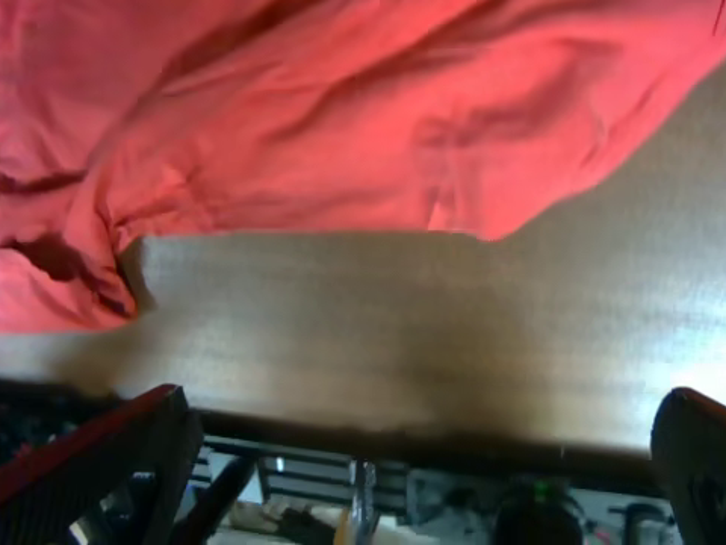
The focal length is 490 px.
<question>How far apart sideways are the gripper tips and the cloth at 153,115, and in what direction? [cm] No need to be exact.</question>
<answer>Probably 17 centimetres left.</answer>
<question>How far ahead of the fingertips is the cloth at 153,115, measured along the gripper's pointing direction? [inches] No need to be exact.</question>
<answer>10 inches more.</answer>
